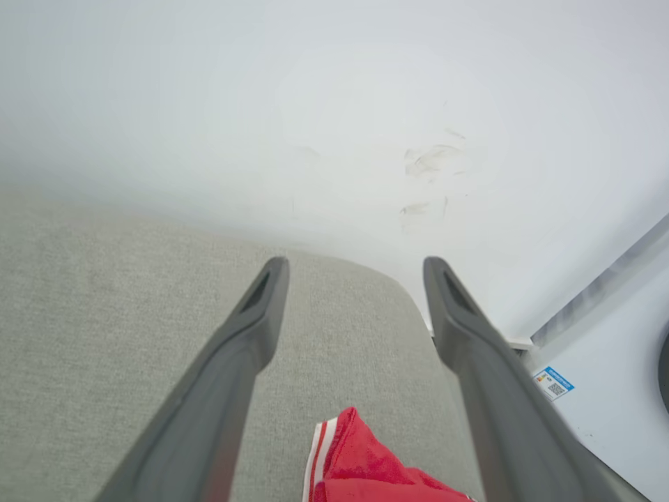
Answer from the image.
The real-world distance between the point at (266, 346) and the point at (187, 345) is approximately 228 millimetres.
Of the point at (254, 184) and the point at (495, 289), nearest the camera position is the point at (254, 184).
Taking depth into account, the point at (495, 289) and the point at (620, 306) are 235 millimetres apart.
The depth at the point at (266, 346) is 86 millimetres.
Measured point to point, the point at (650, 52) and the point at (254, 184) are 624 millimetres apart.
The distance between the lens and the point at (650, 52) is 454 millimetres.
The range from the camera to the point at (620, 306) is 635 millimetres.
The estimated depth of the point at (187, 345) from the camera is 282 millimetres.
